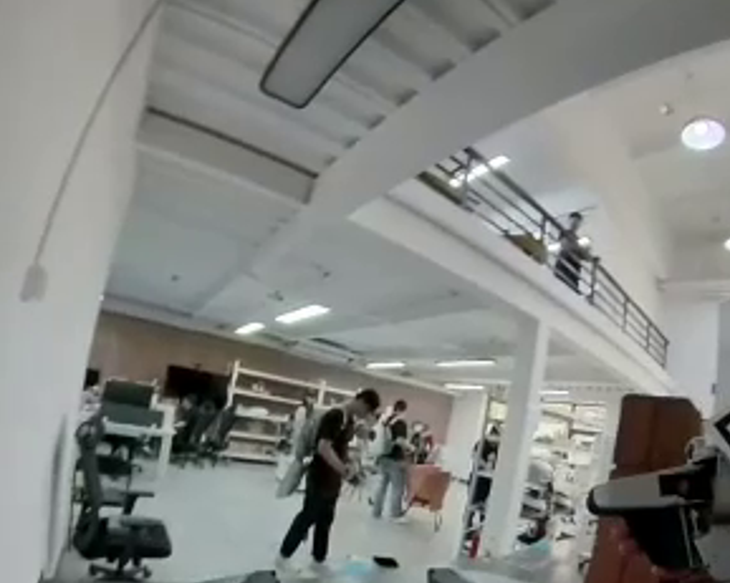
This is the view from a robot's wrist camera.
Prompt: Straight-line distance, the point at (418,61) to the point at (418,230), in feet? No need to be exact.
Response: 4 ft.

Prompt: Now find how far the point at (693,427) is from the point at (238,172). (Unit: feet) No need to be exact.
Response: 8 ft.

Prompt: How much extra depth does the point at (418,61) have over the point at (693,427), in feet? No need to be exact.
Response: 3 ft.

Prompt: Between the point at (152,145) and the point at (256,147), how far is it, in feet? No need to be exact.
Response: 2 ft.

Prompt: From this vantage point, how far off is the point at (256,147), in feet? No need to be exact.
Response: 7 ft.

Prompt: Looking at this photo, what's the depth of the point at (663,440), in feet? No need to be exact.
Response: 2 ft.

